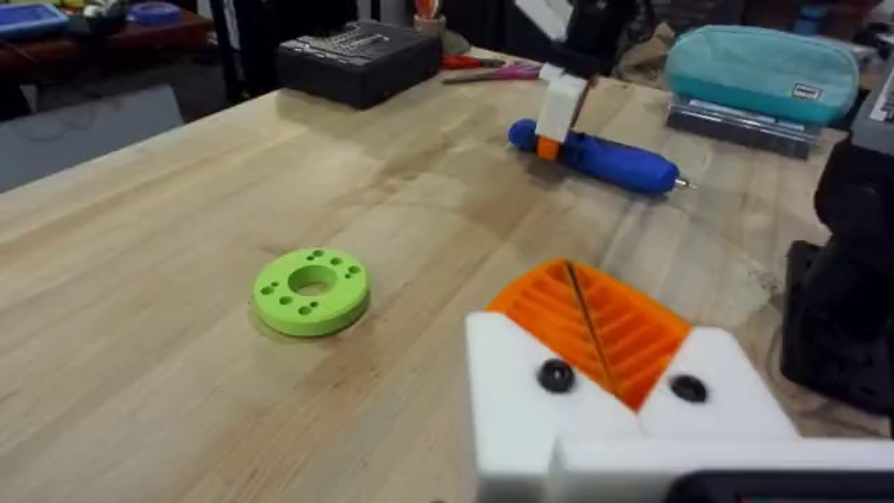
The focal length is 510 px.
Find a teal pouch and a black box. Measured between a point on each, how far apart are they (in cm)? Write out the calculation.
Teal pouch: pixel (771, 71), depth ≈ 69.1 cm
Black box: pixel (355, 67), depth ≈ 70.1 cm
Difference in the image plane ≈ 56.7 cm
Depth difference = 70.1 - 69.1 = 1.0 cm
Total distance = √(difference in the image plane² + depth difference²) = √(56.7² + 1.0²) = 56.7 cm
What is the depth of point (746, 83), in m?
0.70
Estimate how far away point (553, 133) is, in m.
0.56
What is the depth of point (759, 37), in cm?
70.2
